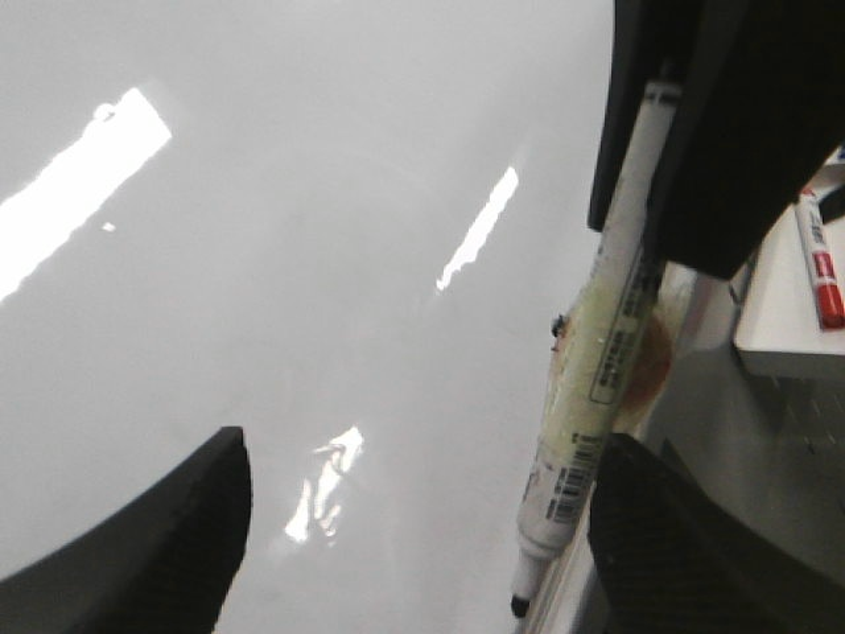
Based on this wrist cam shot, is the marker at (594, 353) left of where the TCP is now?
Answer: no
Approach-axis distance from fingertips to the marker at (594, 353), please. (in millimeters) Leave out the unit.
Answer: 35
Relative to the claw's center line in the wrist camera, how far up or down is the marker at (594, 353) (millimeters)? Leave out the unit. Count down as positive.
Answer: -7
